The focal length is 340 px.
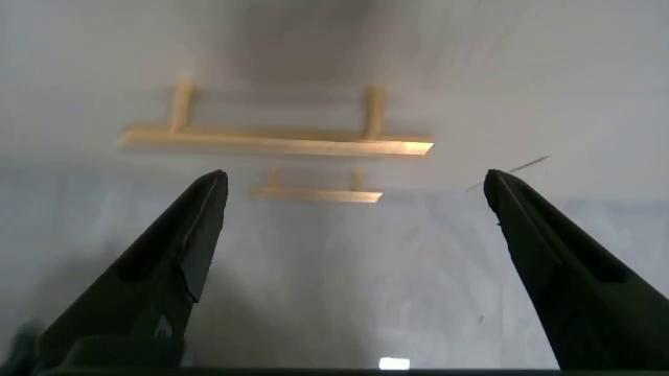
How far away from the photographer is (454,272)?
56.6cm

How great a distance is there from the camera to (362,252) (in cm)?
57.7

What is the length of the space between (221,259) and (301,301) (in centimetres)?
15.8

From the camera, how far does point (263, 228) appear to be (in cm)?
58.9

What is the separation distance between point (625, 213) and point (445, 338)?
0.362 meters

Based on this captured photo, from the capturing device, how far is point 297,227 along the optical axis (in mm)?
585

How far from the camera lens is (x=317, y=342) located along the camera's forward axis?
0.574 metres

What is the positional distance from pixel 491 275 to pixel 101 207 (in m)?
0.686

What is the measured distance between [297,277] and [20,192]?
52.8 cm

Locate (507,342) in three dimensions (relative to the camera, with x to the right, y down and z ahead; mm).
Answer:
(286, 255, 554)

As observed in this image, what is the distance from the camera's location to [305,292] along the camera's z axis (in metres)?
0.578

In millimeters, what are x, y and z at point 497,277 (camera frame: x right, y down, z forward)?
(272, 150, 562)

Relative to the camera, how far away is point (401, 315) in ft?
1.854

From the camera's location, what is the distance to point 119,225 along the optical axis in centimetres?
60.4

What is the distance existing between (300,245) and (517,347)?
1.294 feet

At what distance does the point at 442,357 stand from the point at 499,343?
0.096 meters

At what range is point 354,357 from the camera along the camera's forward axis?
1.865 feet

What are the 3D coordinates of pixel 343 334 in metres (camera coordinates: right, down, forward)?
(0.018, 0.248, 0.570)
